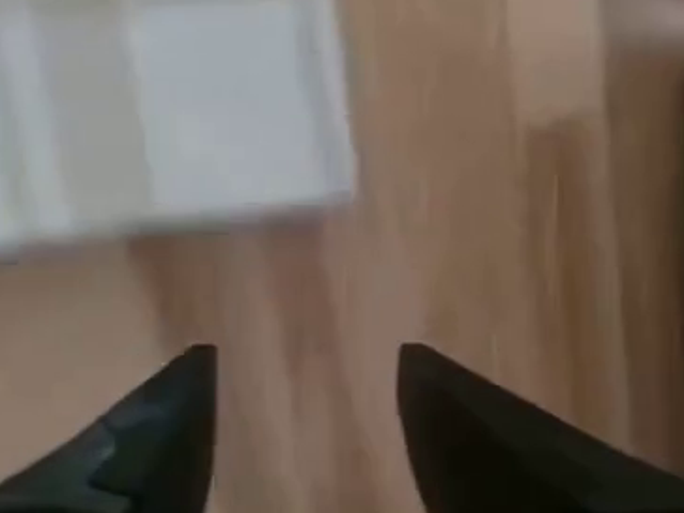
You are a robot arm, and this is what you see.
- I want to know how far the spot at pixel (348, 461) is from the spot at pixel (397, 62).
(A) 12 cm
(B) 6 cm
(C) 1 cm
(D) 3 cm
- A
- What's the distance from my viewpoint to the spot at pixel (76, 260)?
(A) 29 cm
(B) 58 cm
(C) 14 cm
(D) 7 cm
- C
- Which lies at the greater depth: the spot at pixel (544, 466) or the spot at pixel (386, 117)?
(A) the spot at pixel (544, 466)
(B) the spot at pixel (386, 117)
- B
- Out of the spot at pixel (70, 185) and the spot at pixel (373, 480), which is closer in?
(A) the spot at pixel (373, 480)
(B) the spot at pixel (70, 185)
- B
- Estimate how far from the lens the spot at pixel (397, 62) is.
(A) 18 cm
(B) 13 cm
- A
